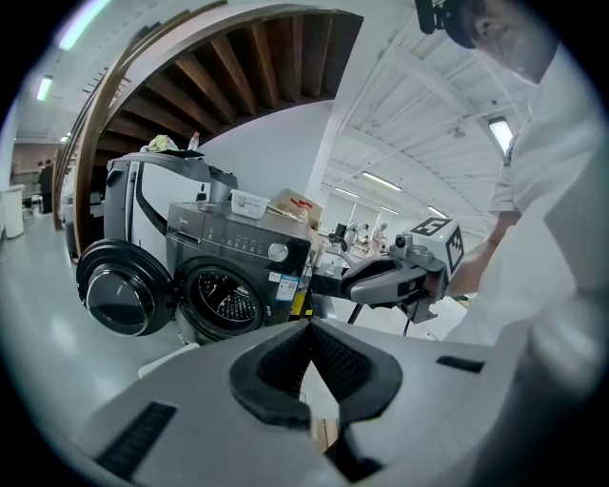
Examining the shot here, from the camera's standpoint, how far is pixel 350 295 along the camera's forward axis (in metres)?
0.16

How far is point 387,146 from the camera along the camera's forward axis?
220.0 centimetres

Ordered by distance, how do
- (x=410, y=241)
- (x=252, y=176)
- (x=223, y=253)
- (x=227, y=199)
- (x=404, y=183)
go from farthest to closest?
1. (x=404, y=183)
2. (x=252, y=176)
3. (x=227, y=199)
4. (x=223, y=253)
5. (x=410, y=241)

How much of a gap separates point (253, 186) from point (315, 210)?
91.9 cm

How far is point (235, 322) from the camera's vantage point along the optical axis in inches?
26.63

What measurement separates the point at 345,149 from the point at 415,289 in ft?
12.41

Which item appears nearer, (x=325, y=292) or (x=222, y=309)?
(x=222, y=309)

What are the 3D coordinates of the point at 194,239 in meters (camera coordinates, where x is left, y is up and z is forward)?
(0.416, 0.024, 0.471)

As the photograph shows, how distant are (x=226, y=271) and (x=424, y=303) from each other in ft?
1.93

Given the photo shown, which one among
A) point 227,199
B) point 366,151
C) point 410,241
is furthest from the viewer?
point 366,151

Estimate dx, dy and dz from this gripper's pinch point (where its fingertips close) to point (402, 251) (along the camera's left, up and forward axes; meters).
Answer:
(-0.142, 0.044, 0.086)

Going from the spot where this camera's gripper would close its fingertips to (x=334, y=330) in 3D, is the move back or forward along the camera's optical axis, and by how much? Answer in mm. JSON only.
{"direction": "back", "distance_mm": 23}

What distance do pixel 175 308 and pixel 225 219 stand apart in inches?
21.25

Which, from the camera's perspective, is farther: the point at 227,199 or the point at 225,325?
the point at 227,199

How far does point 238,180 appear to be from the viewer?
1.70m

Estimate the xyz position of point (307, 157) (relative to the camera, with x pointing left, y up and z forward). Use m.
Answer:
(-0.052, 1.180, 1.745)

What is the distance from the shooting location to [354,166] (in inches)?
150.95

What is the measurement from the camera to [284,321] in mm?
580

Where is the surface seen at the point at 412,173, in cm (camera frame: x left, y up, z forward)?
(-258.8, 172.2, 274.1)

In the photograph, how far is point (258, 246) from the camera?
48.1 cm

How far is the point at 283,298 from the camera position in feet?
1.77

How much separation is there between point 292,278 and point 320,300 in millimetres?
1171

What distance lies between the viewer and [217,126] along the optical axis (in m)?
1.41

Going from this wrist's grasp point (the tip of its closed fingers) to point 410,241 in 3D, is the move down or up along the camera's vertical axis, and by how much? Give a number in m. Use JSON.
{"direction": "up", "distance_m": 0.060}

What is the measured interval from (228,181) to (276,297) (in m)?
1.38

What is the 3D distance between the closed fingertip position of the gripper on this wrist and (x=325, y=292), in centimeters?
97.4

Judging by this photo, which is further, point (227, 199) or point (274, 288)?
point (227, 199)
